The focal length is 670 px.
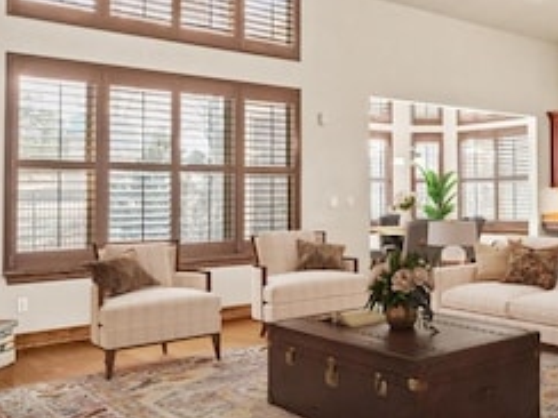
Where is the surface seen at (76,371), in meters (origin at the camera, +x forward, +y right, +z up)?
(5.25, -1.41, -1.16)

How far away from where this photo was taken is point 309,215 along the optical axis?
7.50 meters

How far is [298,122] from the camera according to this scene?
24.3ft

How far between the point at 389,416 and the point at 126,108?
4.30 metres

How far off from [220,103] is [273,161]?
2.75ft

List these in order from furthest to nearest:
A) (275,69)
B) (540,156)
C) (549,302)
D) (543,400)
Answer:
(540,156) → (275,69) → (549,302) → (543,400)

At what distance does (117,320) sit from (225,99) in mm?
2911

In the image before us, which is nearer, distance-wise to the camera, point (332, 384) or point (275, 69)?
point (332, 384)

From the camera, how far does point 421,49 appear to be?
827 centimetres

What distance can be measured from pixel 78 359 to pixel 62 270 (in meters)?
0.92

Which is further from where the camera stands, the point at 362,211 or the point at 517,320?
the point at 362,211

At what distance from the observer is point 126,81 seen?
6.51 meters

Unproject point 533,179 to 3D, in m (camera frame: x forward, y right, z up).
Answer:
(9.53, 3.84, 0.44)

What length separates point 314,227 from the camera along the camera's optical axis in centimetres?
753

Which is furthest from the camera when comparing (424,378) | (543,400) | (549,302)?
(549,302)

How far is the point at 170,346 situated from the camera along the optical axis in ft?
19.7

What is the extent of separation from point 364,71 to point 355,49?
0.95ft

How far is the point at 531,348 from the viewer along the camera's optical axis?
3499 mm

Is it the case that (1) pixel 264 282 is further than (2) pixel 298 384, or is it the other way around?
(1) pixel 264 282

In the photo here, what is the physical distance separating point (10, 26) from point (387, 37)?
13.5 feet

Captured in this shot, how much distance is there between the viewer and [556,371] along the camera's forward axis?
174 inches

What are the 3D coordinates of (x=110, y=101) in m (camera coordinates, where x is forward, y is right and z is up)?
(6.46, -1.48, 1.00)

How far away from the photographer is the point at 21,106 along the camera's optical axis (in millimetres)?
6045
